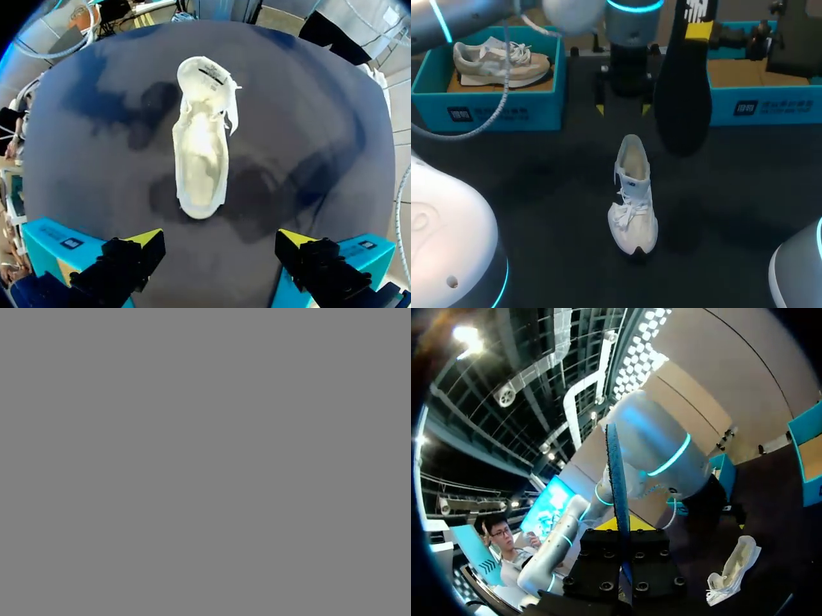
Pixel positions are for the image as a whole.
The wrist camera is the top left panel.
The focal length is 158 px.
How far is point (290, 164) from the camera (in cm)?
31.8
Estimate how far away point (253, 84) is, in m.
0.31
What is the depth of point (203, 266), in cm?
30.5
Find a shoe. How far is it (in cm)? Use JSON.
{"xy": [200, 146], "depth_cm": 21.5}
